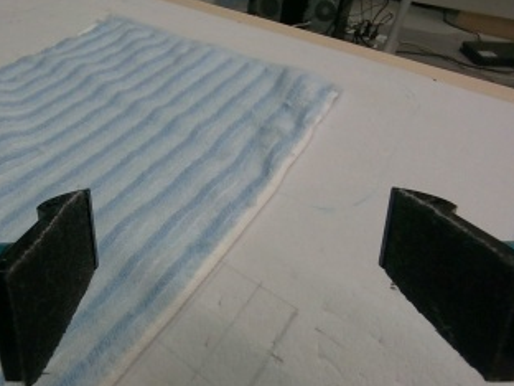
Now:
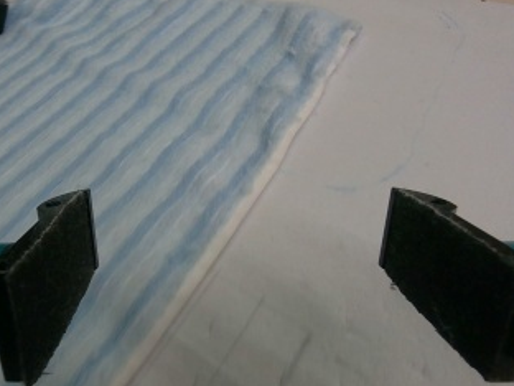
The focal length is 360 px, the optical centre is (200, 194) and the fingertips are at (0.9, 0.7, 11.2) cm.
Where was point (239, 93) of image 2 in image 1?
[246, 131]
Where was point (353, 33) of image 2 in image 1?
[336, 94]
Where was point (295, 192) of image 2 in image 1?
[289, 208]
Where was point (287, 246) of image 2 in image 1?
[281, 247]
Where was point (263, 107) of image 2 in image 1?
[264, 143]
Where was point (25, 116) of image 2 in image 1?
[66, 132]
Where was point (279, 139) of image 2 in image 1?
[277, 168]
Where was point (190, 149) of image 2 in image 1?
[206, 169]
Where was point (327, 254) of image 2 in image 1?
[312, 256]
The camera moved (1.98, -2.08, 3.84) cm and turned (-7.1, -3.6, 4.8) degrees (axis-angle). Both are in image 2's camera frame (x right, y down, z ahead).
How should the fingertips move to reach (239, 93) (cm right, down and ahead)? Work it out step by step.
Same point in image 1: (246, 131)
Lens distortion: small
Corrected for the turn = (246, 131) rotated by (7.1, 3.6, -4.8) degrees = (263, 78)
Parallax in x = 263 − 239 = 24 px
Pixels from centre = 263 − 200 = 63 px
Depth = (focal length × move right − pixels from centre × move ahead) / parallax = (360 × 1.98 − 63 × 3.84) / 24 = (712.8 − 241.92) / 24 = 470.88 / 24 = 19.6 cm
Right of the camera = (x − centre x) × depth / focal length = (239 − 200) × 19.6 / 360 = 2.1 cm
Down from the camera = (y − centre y) × depth / focal length = (93 − 194) × 19.6 / 360 = -5.5 cm
Offset = (right, down, depth) − fingertips = (2.1, -5.5, 19.6) − (0.9, 0.7, 11.2) = (1.2, -6.2, 8.4) cm
Would the fingertips close on that exact spot? no
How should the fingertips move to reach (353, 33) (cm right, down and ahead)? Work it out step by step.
Same point in image 1: (336, 94)
Lens distortion: small
Corrected for the turn = (336, 94) rotated by (7.1, 3.6, -4.8) degrees = (358, 27)
Parallax in y = 27 − 33 = -6 px, too small to triangulate
Depth ≈ 22.8 cm
Right of the camera ≈ 9.8 cm
Down from the camera ≈ -10.3 cm
Offset = (right, down, depth) − fingertips = (9.8, -10.3, 22.8) − (0.9, 0.7, 11.2) = (8.9, -11.0, 11.6) cm
Would the fingertips close on that exact spot? no
